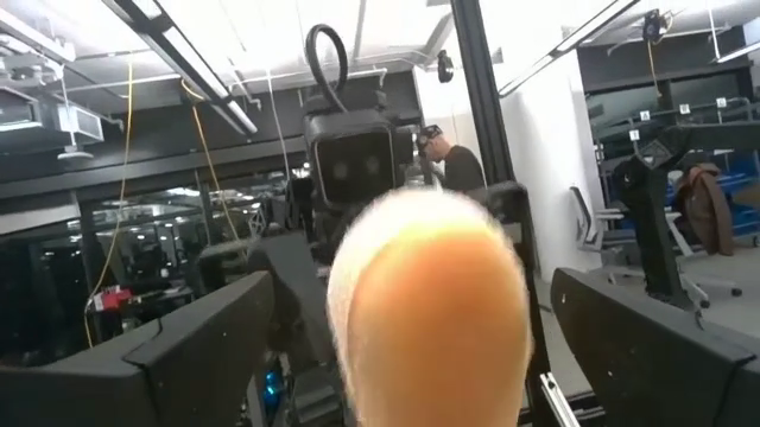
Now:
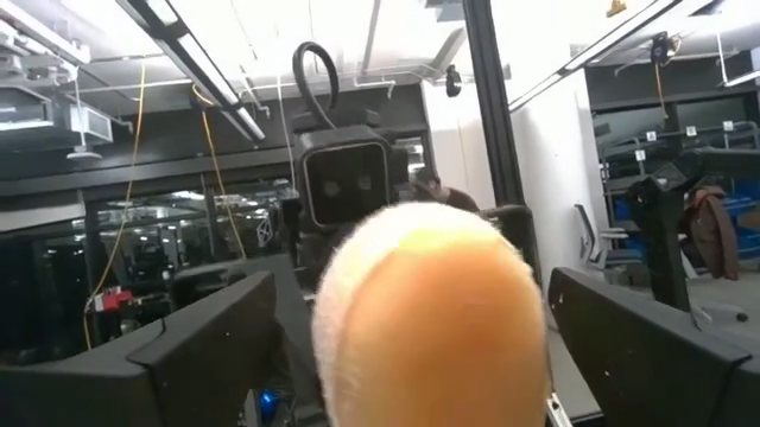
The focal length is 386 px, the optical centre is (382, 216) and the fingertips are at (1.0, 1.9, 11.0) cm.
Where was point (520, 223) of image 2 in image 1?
[517, 202]
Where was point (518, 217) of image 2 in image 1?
[515, 196]
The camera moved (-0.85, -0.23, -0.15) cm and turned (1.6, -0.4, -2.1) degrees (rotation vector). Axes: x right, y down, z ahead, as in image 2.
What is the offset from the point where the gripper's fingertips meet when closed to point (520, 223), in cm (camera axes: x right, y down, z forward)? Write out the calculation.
Match in image 1: (517, 202)
Lens distortion: small
Corrected for the turn = (517, 202) rotated by (-1.6, 0.4, 2.1) degrees = (520, 218)
Parallax in y = 218 - 223 = -5 px, too small to triangulate
Depth ≈ 21.4 cm
Right of the camera = (x - centre x) × depth / focal length = (520 - 382) × 21.4 / 386 = 7.7 cm
Down from the camera = (y - centre y) × depth / focal length = (223 - 216) × 21.4 / 386 = 0.4 cm
Offset = (right, down, depth) - fingertips = (7.7, 0.4, 21.4) - (1.0, 1.9, 11.0) = (6.7, -1.5, 10.4) cm
Between the fingers? no
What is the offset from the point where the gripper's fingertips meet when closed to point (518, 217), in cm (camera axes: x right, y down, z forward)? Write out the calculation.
Match in image 1: (515, 196)
Lens distortion: small
Corrected for the turn = (515, 196) rotated by (-1.6, 0.4, 2.1) degrees = (518, 212)
Parallax in y = 212 - 217 = -5 px, too small to triangulate
Depth ≈ 21.2 cm
Right of the camera = (x - centre x) × depth / focal length = (518 - 382) × 21.2 / 386 = 7.5 cm
Down from the camera = (y - centre y) × depth / focal length = (217 - 216) × 21.2 / 386 = 0.1 cm
Offset = (right, down, depth) - fingertips = (7.5, 0.1, 21.2) - (1.0, 1.9, 11.0) = (6.5, -1.8, 10.2) cm
Between the fingers? no
